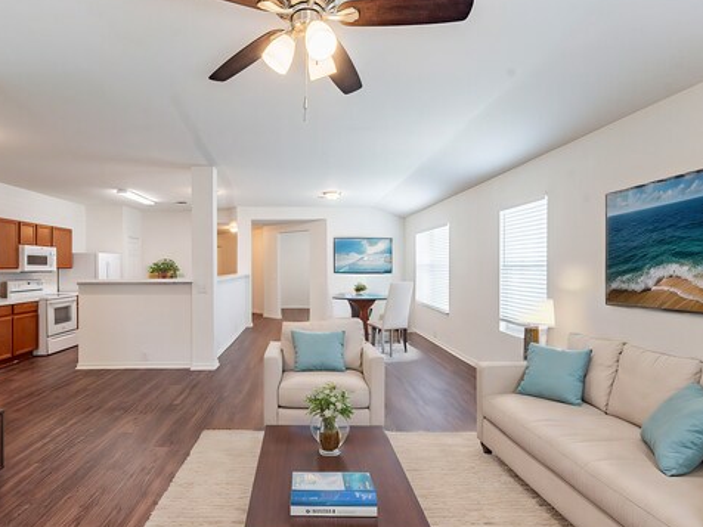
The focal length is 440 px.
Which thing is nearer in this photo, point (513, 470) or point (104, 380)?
point (513, 470)

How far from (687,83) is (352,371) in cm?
288

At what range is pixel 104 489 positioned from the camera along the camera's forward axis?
2.46m

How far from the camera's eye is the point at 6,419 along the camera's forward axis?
3446 mm

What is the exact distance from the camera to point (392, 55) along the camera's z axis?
8.54ft

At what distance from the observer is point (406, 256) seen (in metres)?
9.28

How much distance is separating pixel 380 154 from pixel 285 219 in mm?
4330

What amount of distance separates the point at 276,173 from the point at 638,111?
3.90 metres

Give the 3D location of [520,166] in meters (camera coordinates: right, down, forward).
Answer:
(1.77, -1.03, 4.84)

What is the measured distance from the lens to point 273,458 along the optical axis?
2187 mm

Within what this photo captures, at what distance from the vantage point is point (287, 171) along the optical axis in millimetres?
5672

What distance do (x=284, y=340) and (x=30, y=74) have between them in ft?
8.58

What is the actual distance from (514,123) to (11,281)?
6831 millimetres

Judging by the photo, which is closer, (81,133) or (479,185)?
(81,133)

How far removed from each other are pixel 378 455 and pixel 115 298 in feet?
14.6

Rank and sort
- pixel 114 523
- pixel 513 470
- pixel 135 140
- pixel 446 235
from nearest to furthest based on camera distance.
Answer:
pixel 114 523
pixel 513 470
pixel 135 140
pixel 446 235

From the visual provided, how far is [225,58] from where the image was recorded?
2574 millimetres

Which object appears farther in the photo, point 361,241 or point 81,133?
point 361,241

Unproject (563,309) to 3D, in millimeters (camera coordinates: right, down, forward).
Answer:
(1856, 408, 4061)

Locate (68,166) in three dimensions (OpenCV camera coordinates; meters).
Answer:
(-3.40, -1.17, 4.96)

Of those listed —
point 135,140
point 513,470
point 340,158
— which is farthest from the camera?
point 340,158

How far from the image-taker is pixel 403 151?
4729 millimetres

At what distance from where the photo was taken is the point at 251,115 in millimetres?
3562
